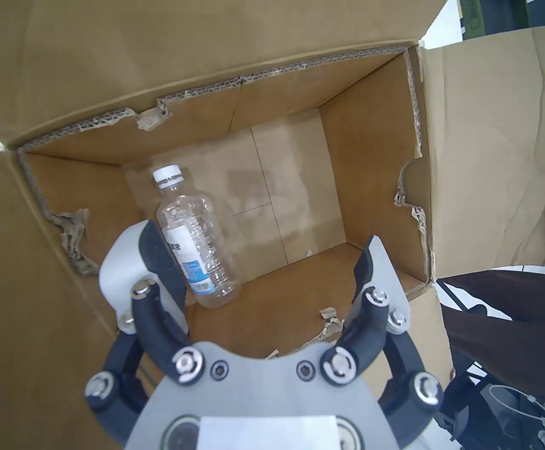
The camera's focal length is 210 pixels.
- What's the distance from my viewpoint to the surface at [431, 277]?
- 0.214 metres.
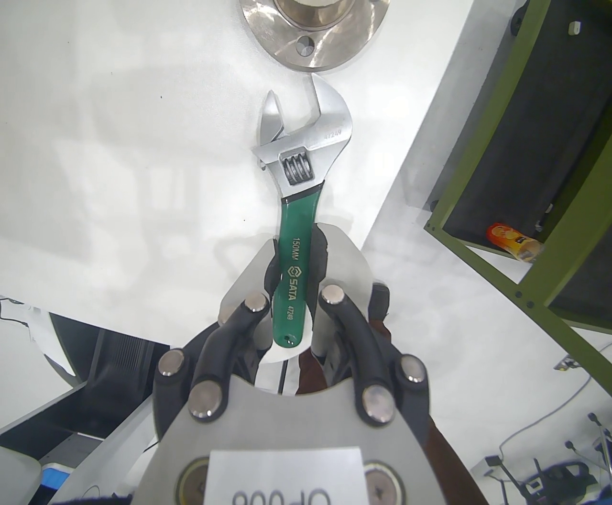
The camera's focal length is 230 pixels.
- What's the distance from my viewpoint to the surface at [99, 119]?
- 0.104 metres.
